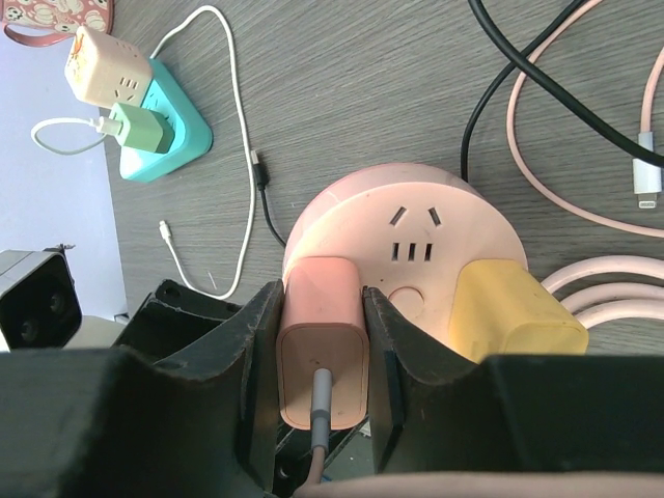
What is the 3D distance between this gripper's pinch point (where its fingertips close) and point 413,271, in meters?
0.04

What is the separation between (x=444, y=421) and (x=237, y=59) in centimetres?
36.7

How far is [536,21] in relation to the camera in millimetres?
182

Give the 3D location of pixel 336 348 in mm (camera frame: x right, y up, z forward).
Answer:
(1, -29, 119)

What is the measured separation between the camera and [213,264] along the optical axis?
437 mm

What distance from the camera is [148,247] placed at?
1.860ft

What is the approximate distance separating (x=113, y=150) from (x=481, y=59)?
58.5cm

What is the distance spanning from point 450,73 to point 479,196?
0.333 feet

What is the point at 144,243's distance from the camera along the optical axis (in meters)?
0.57

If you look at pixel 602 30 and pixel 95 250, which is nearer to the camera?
pixel 602 30

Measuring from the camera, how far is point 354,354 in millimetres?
120

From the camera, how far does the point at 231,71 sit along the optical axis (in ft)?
1.16

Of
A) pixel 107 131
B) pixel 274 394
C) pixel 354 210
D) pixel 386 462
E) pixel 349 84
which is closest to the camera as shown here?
pixel 386 462

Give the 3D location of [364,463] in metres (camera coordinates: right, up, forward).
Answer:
(0.024, -0.163, 0.306)

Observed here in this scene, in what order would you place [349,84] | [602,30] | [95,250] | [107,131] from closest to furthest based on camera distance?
[602,30] → [349,84] → [107,131] → [95,250]

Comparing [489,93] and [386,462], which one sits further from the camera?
[489,93]

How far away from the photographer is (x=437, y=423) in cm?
5.5

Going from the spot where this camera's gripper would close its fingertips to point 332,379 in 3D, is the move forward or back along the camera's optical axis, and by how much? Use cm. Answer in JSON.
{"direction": "back", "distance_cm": 2.5}

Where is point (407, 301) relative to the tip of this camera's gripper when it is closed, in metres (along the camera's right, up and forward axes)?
(0.032, -0.003, 0.013)

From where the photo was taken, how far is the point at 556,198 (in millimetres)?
187

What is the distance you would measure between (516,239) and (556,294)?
6.2cm

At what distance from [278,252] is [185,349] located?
0.26 meters

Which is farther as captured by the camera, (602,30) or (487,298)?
(602,30)

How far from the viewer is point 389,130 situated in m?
0.25

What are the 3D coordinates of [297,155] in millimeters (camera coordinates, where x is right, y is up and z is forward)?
(-28, 72, 313)

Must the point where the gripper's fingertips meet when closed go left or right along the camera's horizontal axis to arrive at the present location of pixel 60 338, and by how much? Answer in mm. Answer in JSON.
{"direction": "left", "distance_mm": 117}

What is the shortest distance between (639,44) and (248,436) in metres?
0.20
